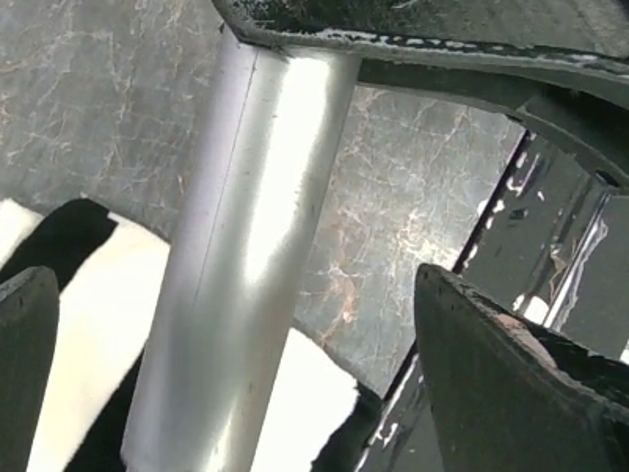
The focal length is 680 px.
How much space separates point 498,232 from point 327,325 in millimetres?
120

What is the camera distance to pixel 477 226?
0.43 metres

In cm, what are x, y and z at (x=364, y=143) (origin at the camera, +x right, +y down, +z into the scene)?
(3.0, -5.7, 41.8)

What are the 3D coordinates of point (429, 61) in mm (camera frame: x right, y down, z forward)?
(23, -36, 140)

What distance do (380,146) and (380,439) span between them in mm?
173

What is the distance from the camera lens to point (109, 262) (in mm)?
357

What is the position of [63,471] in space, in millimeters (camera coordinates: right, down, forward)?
(-128, 120, 341)

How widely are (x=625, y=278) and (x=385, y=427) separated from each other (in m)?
0.18

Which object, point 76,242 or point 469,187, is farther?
point 469,187

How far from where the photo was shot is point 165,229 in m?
0.39

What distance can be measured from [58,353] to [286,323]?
0.23 meters

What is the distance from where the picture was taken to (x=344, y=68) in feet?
0.49

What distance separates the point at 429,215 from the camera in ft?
1.39

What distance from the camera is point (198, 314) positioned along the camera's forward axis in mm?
146

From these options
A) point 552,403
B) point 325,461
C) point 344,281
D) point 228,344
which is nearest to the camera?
point 552,403

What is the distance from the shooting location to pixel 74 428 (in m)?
0.34

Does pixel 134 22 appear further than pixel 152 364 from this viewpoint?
Yes

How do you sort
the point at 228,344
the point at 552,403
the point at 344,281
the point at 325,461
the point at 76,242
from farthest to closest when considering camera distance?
the point at 344,281
the point at 325,461
the point at 76,242
the point at 228,344
the point at 552,403

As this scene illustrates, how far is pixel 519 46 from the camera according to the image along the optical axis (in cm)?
13.5

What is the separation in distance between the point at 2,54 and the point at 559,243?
0.36 m

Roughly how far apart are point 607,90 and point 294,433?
273mm

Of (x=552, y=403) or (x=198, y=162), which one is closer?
(x=552, y=403)

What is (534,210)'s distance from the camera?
43.6cm
